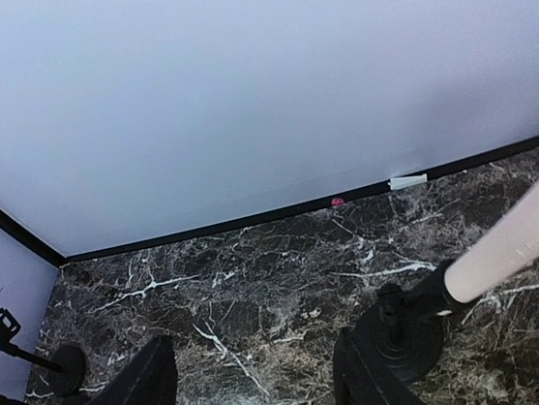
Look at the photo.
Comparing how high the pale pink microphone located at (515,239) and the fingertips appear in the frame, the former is higher.
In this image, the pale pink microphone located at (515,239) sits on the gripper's right.
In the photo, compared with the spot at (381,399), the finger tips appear higher.
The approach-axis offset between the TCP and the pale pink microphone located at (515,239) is 6 centimeters.
